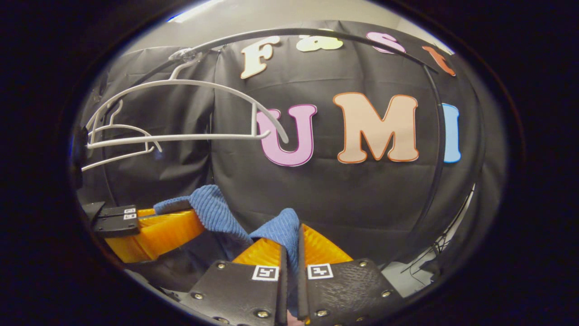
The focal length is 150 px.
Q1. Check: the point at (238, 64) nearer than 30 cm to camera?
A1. No.

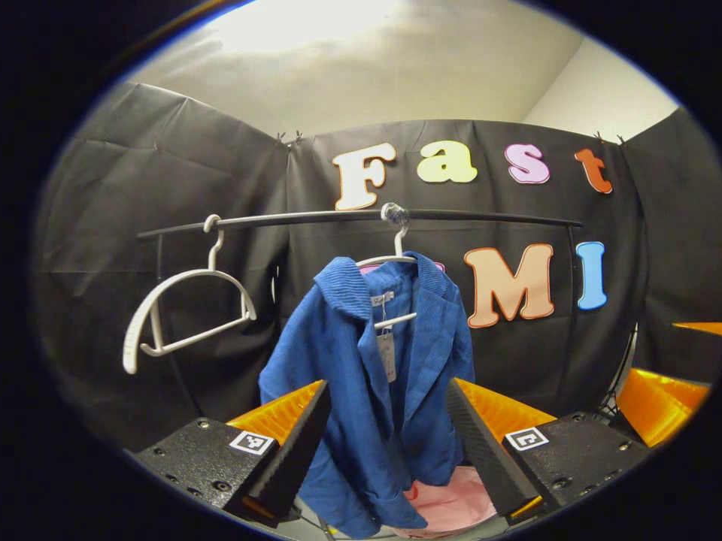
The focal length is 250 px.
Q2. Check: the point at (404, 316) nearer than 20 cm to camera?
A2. No.

